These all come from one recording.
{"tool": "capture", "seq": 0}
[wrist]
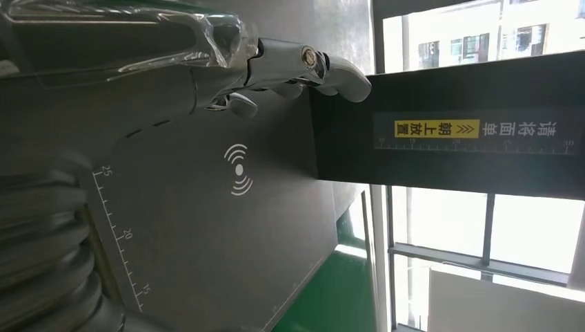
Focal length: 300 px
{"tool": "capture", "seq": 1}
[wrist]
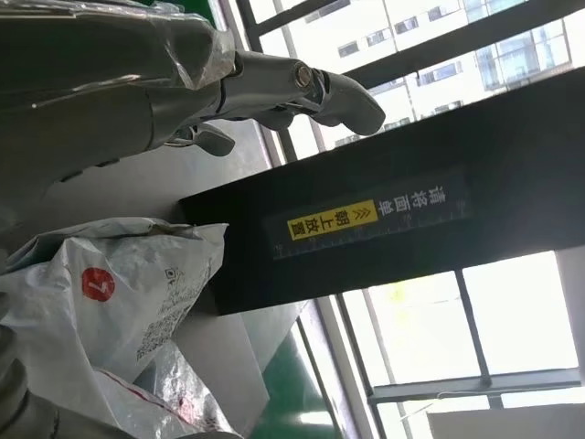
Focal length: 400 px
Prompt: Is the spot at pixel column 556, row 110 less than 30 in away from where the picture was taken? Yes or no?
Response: Yes

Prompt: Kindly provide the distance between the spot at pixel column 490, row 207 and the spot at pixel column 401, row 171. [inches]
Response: 2.9 in

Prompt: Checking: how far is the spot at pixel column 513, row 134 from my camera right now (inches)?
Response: 11.7 in

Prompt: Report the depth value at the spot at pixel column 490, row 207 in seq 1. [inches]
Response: 12.2 in

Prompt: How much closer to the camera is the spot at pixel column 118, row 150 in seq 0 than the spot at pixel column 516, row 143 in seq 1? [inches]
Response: 4.5 in

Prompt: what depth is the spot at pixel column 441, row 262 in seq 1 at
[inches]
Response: 12.9 in

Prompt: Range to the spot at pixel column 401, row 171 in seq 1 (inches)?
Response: 12.8 in

